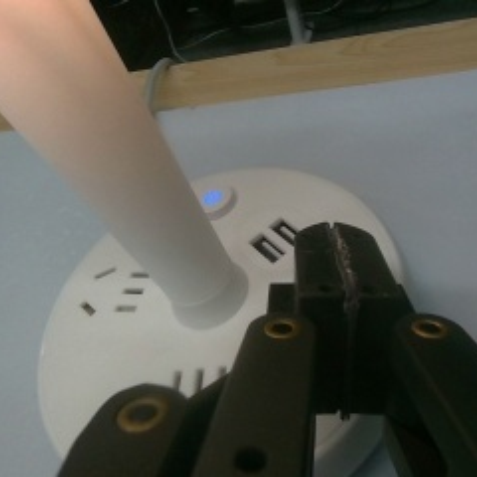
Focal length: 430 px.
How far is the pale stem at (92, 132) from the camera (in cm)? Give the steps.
Actual span ≈ 2.1 cm
Opposite edges: (55, 167), (139, 91)
Apparent span = √((139 - 55)² + (167 - 91)²) = 113 px
Depth = focal length × actual span / apparent span = 430 × 2.1 / 113 = 8.0 cm
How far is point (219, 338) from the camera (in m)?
0.12
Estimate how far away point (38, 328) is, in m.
0.18
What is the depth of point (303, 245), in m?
0.10
